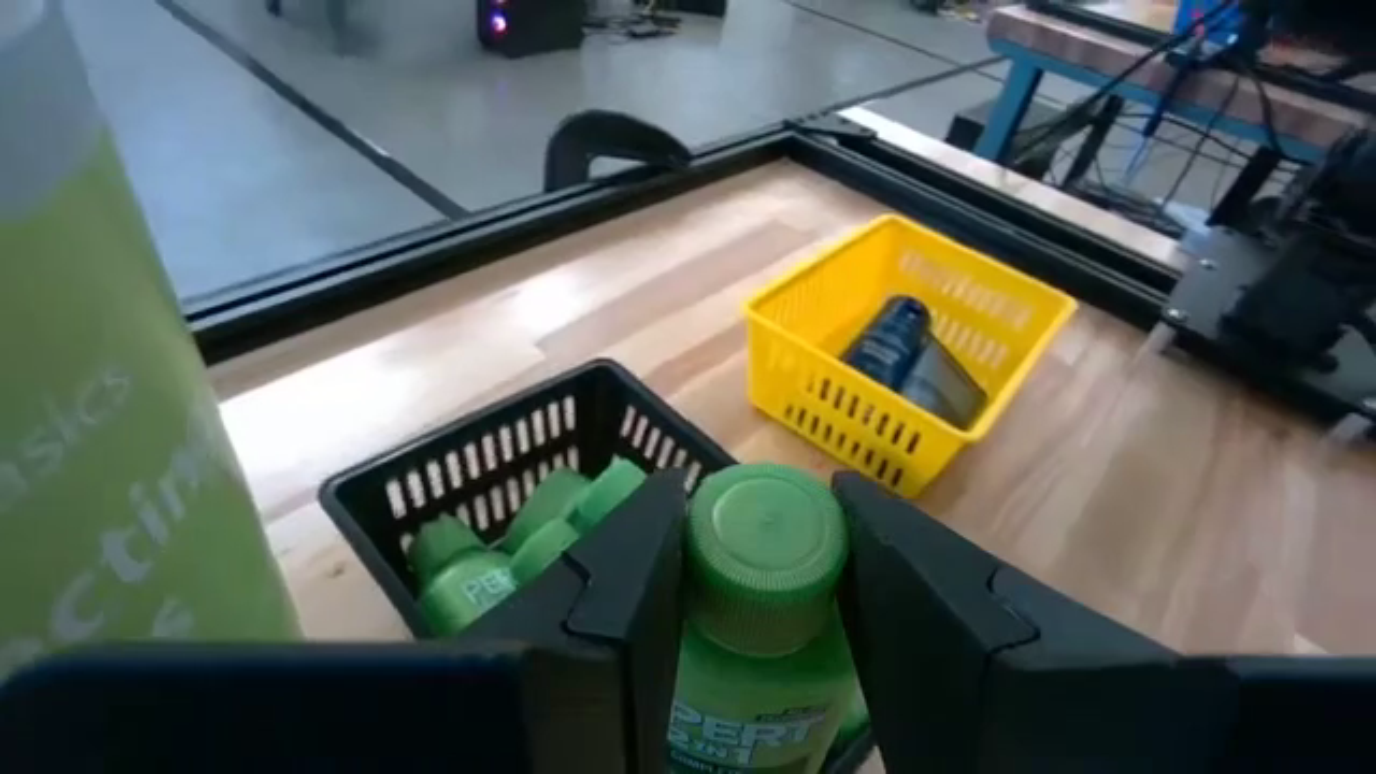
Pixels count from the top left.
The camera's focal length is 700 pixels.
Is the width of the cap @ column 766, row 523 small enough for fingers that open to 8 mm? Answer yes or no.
No.
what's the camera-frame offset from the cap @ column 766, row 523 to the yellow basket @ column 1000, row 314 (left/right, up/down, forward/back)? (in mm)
158 mm right, 60 mm up and 287 mm forward.
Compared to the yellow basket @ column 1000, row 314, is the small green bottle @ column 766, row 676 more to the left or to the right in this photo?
Left.
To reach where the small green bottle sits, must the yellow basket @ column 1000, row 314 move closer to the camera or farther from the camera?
Closer.
